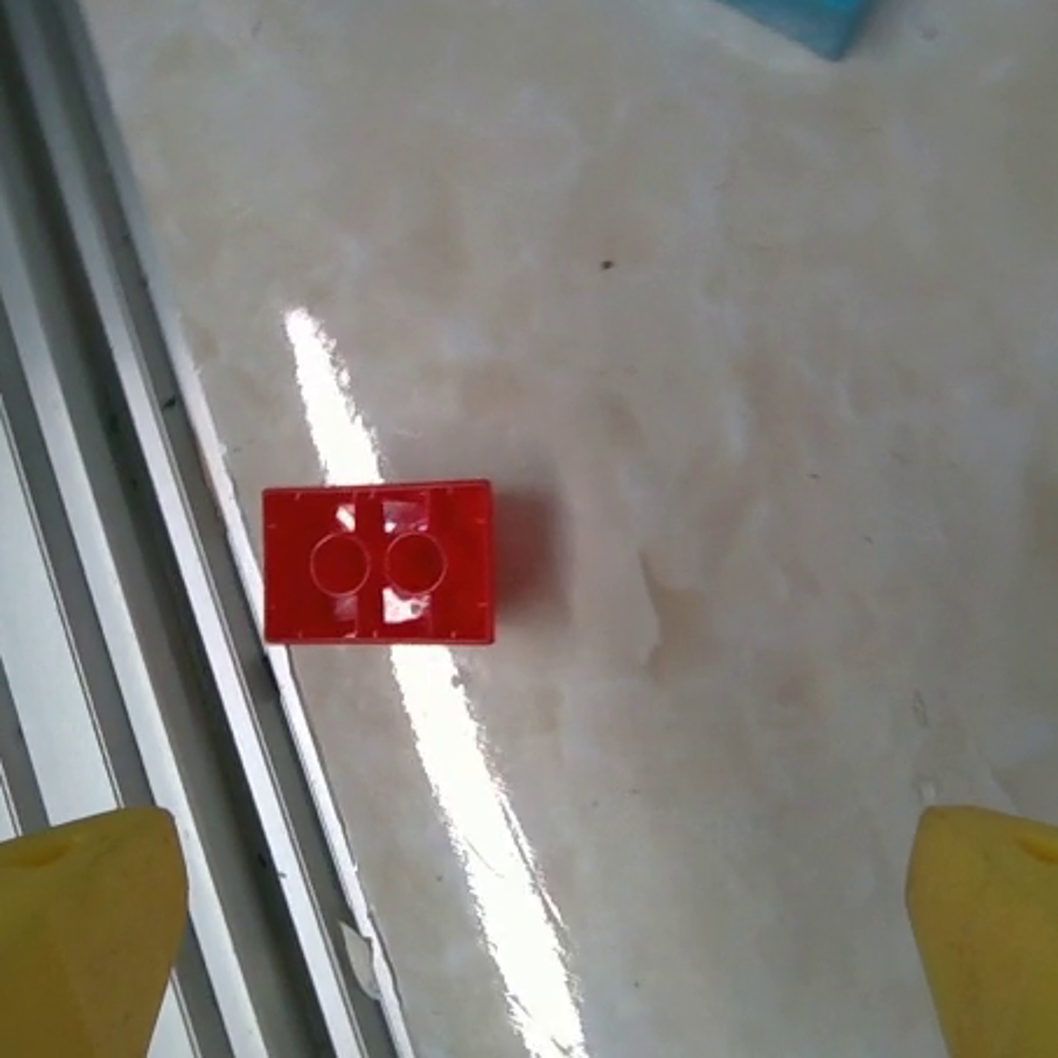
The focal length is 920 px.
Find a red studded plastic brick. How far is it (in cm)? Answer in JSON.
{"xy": [372, 566], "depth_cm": 18.4}
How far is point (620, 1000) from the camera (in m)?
0.19
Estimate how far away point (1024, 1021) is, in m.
0.07
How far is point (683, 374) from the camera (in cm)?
19.3
